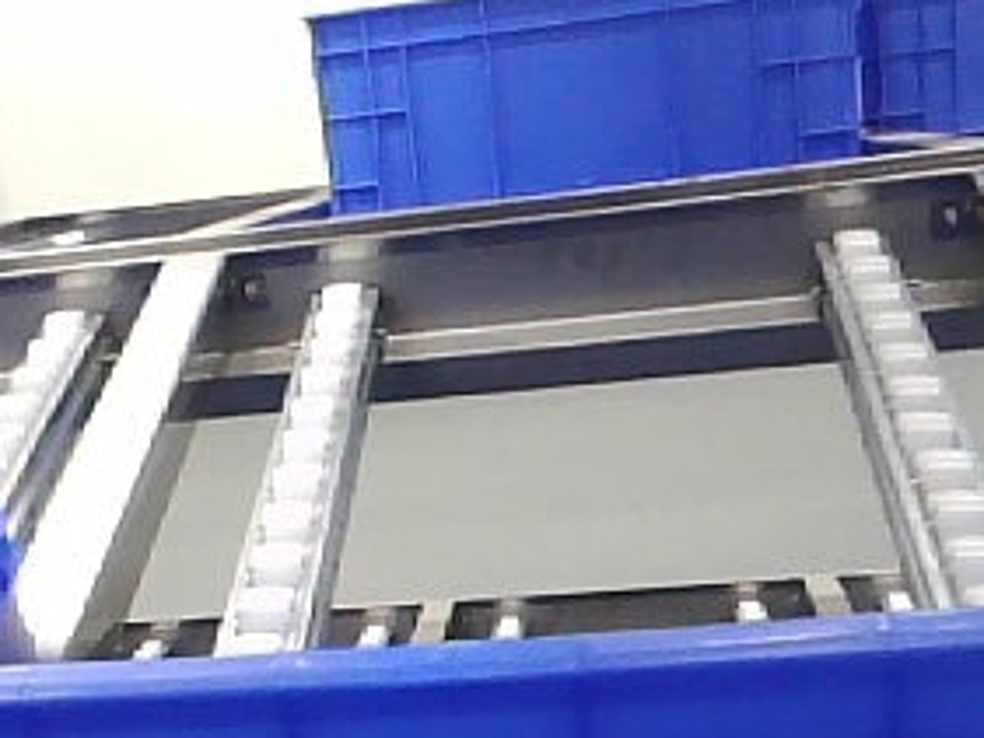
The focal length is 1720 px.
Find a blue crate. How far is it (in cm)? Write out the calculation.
Location: (723, 64)
Edges: (322, 117), (857, 49)
Apparent size = √((857 - 322)² + (117 - 49)²) = 539 px
Real size ≈ 42.8 cm
Distance from the camera = focal length · real size / apparent size = 1720 · 42.8 / 539 = 136.6 cm
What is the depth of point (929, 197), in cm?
101.8
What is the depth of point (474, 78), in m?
1.412
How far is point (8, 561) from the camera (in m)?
0.777
